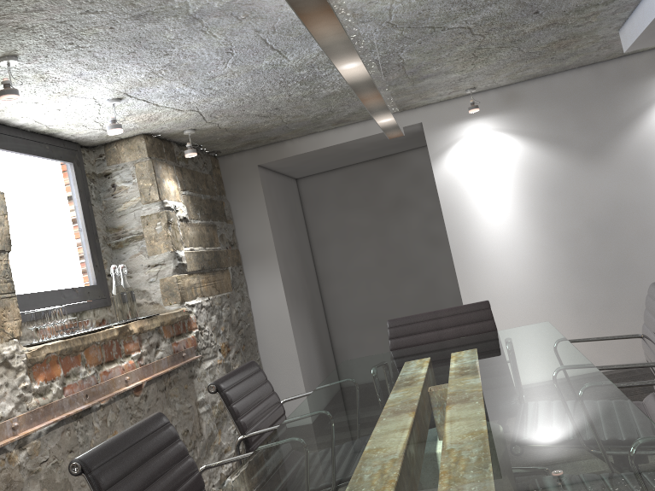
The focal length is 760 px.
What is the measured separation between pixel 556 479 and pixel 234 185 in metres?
4.79

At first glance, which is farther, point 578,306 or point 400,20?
point 578,306

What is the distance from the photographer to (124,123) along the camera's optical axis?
165 inches

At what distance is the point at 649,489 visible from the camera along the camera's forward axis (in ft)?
3.69

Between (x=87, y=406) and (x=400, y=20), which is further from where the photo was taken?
(x=400, y=20)

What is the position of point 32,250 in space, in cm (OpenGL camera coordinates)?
(-146, -2, -377)

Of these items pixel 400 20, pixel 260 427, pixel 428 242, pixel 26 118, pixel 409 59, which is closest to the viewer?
pixel 260 427

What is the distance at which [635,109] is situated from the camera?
5320 millimetres

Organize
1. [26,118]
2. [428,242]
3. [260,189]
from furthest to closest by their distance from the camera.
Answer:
[428,242] > [260,189] > [26,118]

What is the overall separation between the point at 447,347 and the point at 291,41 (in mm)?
1500

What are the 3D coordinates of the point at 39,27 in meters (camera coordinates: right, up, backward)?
(-1.00, 0.75, -2.60)

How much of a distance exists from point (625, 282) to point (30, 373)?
407 centimetres

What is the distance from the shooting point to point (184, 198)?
4.91 metres

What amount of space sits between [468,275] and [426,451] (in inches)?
158

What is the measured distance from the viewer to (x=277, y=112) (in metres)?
4.74

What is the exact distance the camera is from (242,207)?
230 inches

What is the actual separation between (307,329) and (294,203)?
122 cm

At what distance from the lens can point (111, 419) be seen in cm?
338

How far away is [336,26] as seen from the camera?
1.60 meters

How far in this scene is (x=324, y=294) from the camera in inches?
280

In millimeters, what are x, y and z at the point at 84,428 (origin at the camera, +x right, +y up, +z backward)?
(-999, -752, -3144)

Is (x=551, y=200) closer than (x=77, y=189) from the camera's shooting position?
No

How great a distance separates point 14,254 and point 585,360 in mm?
2657
